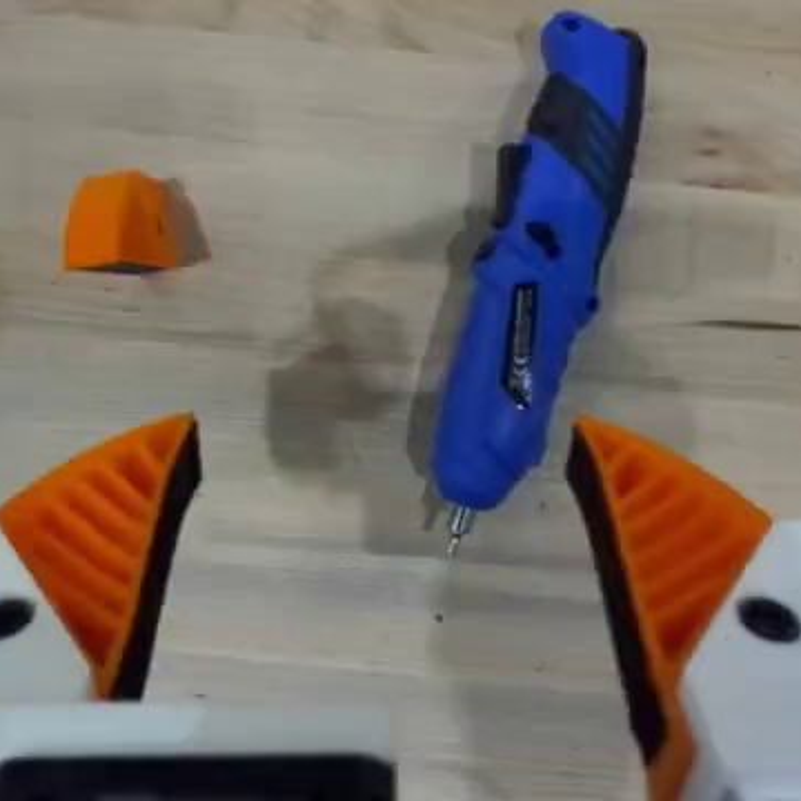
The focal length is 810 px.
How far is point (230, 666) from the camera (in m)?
0.386
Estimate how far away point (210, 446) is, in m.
0.374
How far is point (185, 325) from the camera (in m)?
0.367
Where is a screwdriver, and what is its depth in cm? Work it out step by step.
Location: (564, 170)
Edges: (474, 274), (597, 305)
Apparent span = √((597 - 474)² + (305 - 274)²) = 127 px
True span ≈ 5.4 cm
Distance from the camera = focal length · true span / apparent span = 810 · 5.4 / 127 = 34.4 cm
